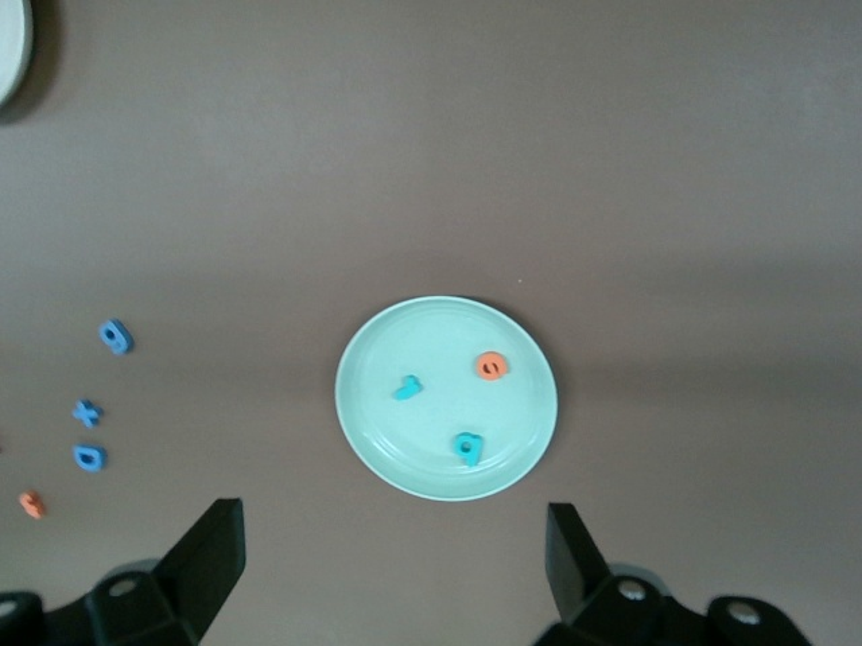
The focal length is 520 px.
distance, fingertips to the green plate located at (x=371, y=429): 34.8 cm
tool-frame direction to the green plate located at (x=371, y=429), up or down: down
